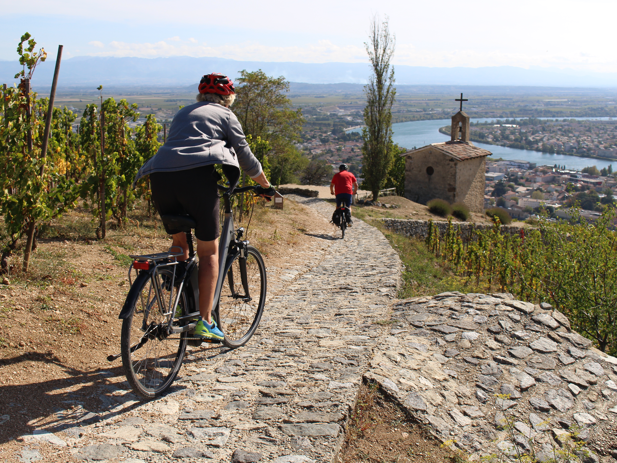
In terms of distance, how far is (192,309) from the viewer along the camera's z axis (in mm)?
3306

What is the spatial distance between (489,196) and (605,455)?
113ft

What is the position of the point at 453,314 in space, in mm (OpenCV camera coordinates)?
(1545, 886, 4873)

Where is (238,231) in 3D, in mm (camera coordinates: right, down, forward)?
(-604, -3, 3913)

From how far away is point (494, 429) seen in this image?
3270 millimetres

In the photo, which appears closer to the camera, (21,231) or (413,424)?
(413,424)

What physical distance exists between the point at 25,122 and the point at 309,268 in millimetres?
4967

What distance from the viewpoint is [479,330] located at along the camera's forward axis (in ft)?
14.9

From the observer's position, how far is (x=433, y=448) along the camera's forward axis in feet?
9.17

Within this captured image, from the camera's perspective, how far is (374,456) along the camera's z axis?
8.59 feet

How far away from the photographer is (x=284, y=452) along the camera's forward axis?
95.0 inches

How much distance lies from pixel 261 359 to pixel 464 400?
5.35ft

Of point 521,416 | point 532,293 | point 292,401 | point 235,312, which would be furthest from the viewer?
point 532,293

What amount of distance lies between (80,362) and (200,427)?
1338mm

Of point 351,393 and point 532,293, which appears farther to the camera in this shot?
point 532,293

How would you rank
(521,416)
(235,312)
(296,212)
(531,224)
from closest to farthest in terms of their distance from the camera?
1. (521,416)
2. (235,312)
3. (296,212)
4. (531,224)

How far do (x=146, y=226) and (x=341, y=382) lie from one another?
19.5 ft

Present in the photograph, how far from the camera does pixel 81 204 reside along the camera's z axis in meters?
9.42

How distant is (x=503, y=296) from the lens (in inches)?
214

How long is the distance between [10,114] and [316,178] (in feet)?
110

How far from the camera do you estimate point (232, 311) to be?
435 cm

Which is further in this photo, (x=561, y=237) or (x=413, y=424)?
(x=561, y=237)

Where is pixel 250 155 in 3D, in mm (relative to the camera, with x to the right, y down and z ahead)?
(-442, -580, 3477)
